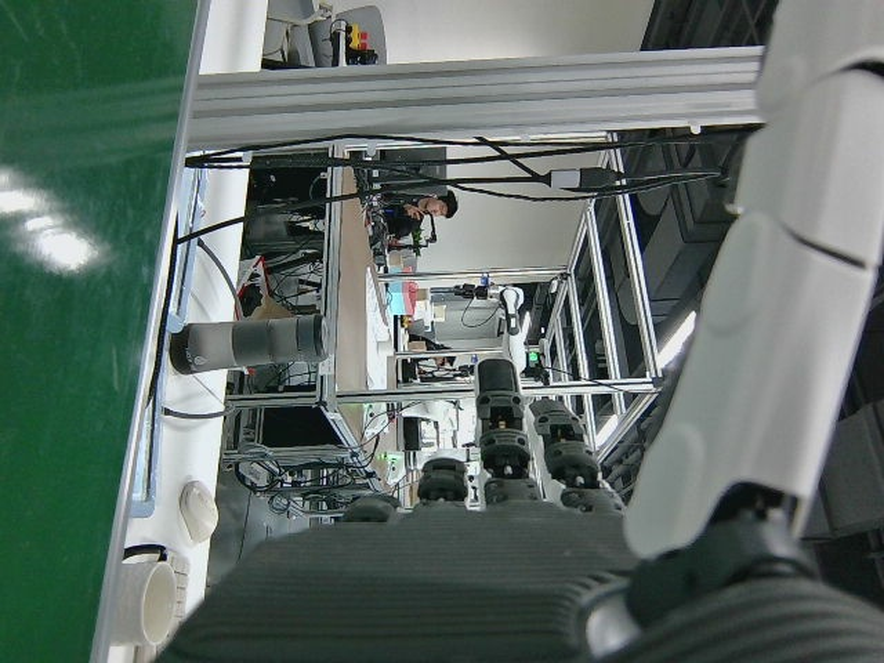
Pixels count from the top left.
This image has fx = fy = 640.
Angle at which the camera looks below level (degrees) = 0
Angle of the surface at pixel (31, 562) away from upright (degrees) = 90
